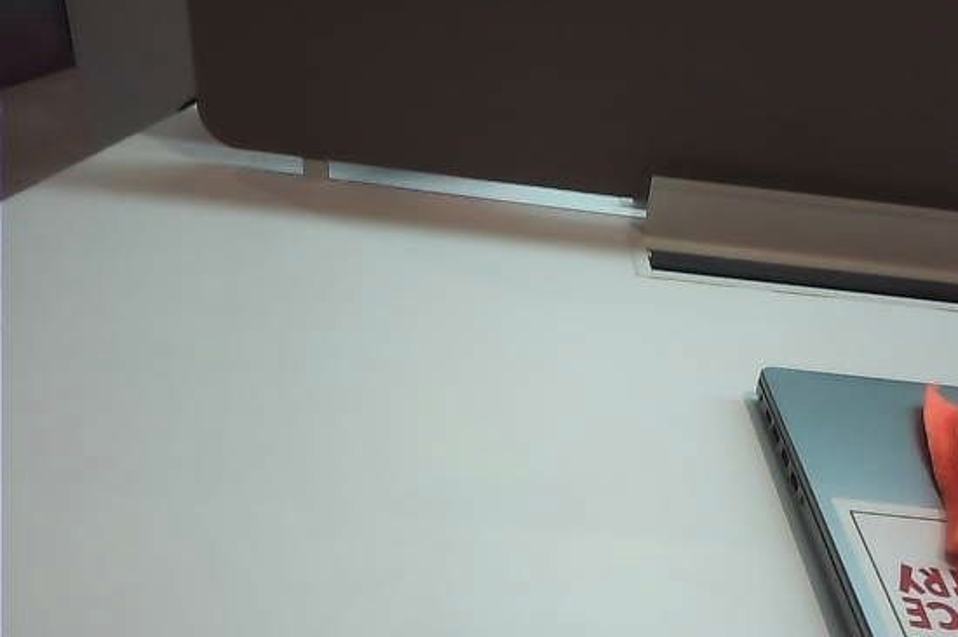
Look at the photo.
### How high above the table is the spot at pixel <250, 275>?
0.0 in

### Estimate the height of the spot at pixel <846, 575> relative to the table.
0.8 in

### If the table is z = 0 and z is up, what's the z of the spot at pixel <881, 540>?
0.8 in

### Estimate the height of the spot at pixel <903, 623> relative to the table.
0.8 in

